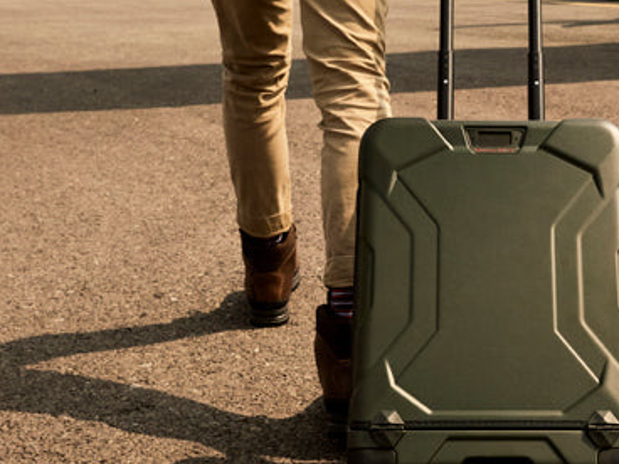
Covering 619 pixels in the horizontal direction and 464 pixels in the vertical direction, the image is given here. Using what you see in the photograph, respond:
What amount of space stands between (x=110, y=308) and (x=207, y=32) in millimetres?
9710

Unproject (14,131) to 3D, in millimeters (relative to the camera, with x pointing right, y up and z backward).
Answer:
(-1638, 568, -6844)

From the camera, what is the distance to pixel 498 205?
2.08 m

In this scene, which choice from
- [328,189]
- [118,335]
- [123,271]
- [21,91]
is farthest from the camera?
[21,91]

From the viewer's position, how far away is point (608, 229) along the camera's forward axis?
204 cm

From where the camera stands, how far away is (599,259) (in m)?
2.03

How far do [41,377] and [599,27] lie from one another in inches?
450

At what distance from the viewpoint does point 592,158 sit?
6.85 ft

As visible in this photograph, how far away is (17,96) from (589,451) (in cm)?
688

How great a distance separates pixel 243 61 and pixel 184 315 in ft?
3.02

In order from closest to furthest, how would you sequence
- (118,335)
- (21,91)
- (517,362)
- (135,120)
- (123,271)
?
(517,362)
(118,335)
(123,271)
(135,120)
(21,91)

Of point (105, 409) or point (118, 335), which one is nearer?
point (105, 409)

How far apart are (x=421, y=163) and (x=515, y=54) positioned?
8656mm

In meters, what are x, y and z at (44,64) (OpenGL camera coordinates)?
(-2.19, 1.41, -10.14)

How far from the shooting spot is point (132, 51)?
11156 mm

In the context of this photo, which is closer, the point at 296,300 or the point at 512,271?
the point at 512,271

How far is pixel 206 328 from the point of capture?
3.43 m

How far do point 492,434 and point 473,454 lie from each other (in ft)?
0.15

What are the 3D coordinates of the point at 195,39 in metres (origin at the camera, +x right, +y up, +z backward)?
(-1.15, 2.00, -12.31)

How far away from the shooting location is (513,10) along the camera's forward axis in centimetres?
1674

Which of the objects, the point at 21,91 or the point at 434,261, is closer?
the point at 434,261

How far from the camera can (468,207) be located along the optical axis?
209 cm

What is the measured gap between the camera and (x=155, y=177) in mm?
5499
